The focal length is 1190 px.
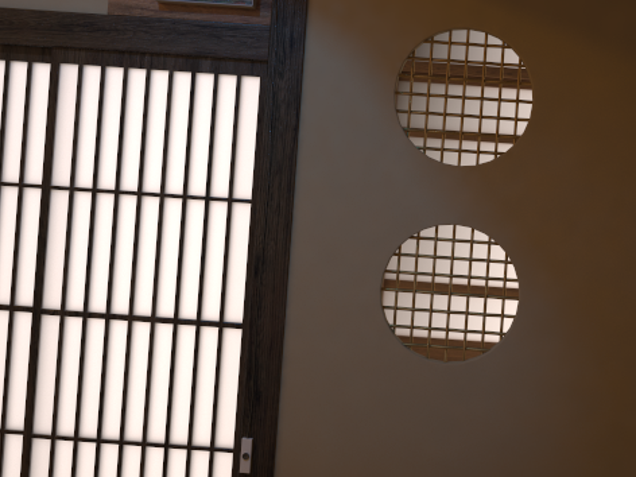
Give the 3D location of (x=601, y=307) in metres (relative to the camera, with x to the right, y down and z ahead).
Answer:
(0.85, 0.21, 3.53)

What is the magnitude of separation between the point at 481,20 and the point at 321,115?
563mm

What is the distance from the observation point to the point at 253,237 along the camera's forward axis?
3.68 m

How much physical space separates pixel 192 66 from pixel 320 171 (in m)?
0.51

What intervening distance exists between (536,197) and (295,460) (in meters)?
1.08

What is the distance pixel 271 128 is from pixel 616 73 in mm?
1056

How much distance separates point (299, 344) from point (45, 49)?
120 centimetres

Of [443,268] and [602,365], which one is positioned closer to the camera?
[602,365]

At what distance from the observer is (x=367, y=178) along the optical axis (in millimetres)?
3619

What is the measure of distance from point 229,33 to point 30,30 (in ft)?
1.99

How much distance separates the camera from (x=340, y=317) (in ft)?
11.9

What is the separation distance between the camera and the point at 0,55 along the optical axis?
12.5 ft

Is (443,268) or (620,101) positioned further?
(443,268)

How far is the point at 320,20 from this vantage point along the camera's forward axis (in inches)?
143

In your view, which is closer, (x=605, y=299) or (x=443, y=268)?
(x=605, y=299)

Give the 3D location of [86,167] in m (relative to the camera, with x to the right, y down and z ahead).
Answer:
(-1.07, -0.33, 5.72)

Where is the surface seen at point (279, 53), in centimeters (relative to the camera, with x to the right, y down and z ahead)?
(-11, -56, 364)

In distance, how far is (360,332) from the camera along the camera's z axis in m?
3.63

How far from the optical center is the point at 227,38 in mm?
3655

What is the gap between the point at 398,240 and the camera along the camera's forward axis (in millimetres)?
3611

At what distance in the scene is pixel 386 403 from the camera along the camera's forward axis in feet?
11.9
